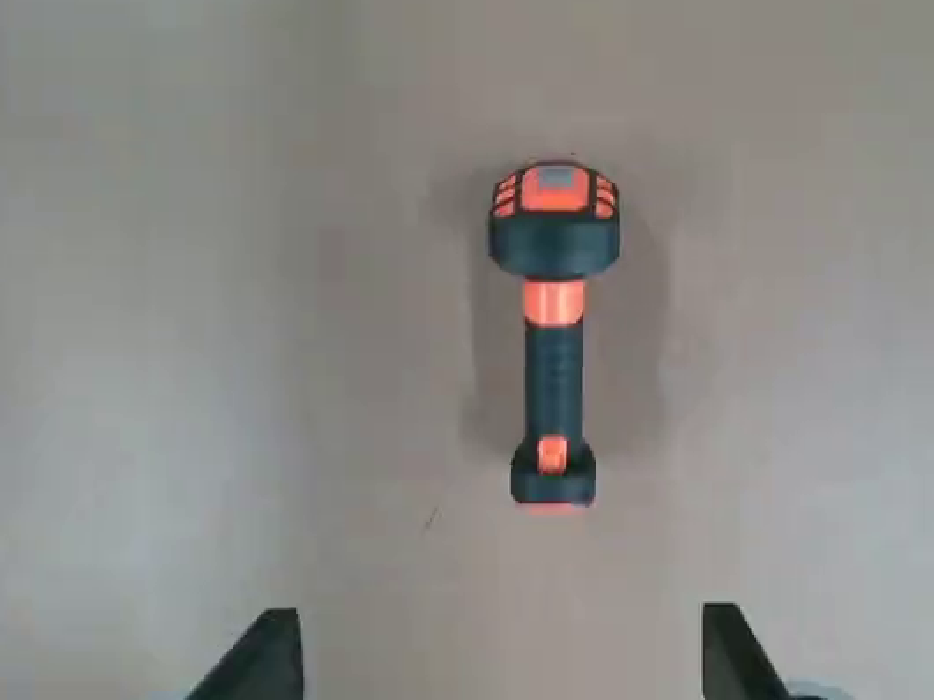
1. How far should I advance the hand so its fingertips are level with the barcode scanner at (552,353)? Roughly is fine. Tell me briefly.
About 203 mm along the axis.
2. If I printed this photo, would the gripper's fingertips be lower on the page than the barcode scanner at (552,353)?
Yes.
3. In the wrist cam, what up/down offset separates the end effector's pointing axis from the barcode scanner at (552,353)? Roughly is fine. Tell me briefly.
40 mm up in the tool frame.
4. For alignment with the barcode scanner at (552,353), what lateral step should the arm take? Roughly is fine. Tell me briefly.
For the barcode scanner at (552,353): 12 mm right.
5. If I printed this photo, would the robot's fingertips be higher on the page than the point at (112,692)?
Yes.
